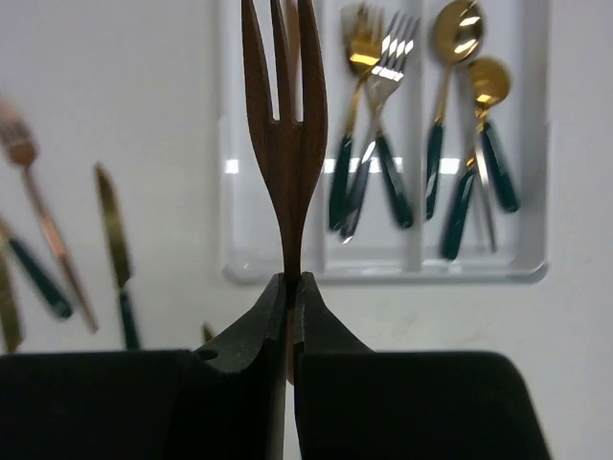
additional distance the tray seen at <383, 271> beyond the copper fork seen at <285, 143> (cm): 21
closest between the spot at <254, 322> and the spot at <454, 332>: spot at <254, 322>
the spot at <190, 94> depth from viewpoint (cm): 33
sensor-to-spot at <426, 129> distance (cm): 33
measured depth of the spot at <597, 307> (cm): 36
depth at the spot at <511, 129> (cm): 34
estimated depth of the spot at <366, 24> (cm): 31
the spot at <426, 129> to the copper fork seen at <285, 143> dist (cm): 24
